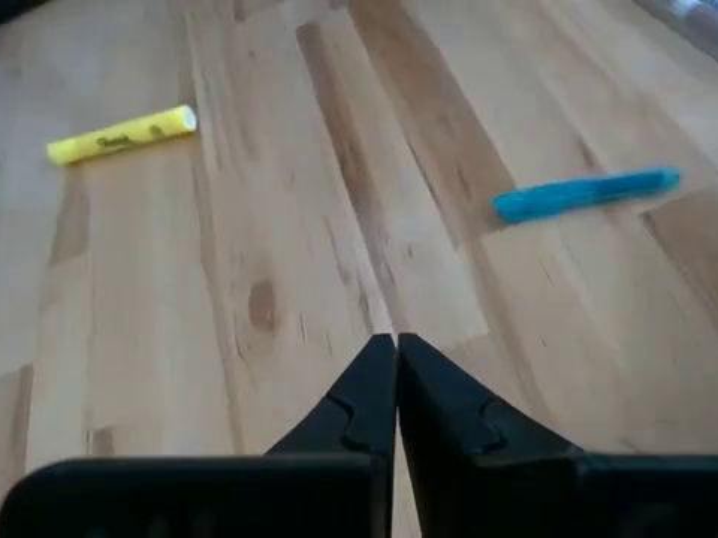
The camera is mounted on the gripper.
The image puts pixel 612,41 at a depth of 28.8 centimetres.
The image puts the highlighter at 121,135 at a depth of 34.9 centimetres.
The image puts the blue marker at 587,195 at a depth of 24.5 centimetres.
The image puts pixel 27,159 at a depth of 39.3 centimetres.
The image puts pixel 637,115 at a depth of 26.1 centimetres.
